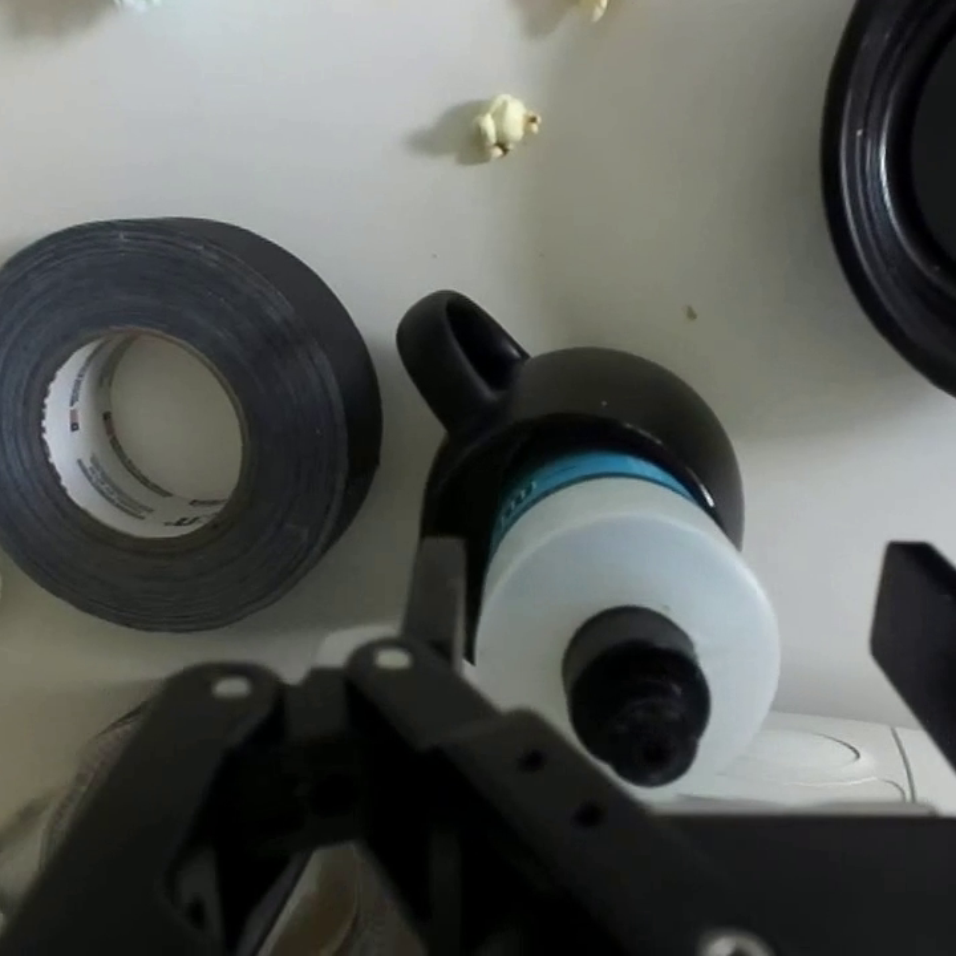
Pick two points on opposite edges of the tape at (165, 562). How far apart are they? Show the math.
True size ≈ 15.2 cm
Edges: (164, 219), (164, 630)
Size in the image = 630 − 219 = 411 px
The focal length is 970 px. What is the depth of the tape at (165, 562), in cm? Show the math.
Depth = focal length × true size ÷ size in the image = 970 × 15.2 ÷ 411 = 35.9 cm
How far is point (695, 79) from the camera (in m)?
0.336
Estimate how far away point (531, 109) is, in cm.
34.7
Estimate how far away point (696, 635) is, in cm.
19.2
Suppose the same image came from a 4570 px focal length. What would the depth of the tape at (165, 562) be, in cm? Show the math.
Depth = focal length × true size ÷ size in the image = 4570 × 15.2 ÷ 411 = 169.0 cm
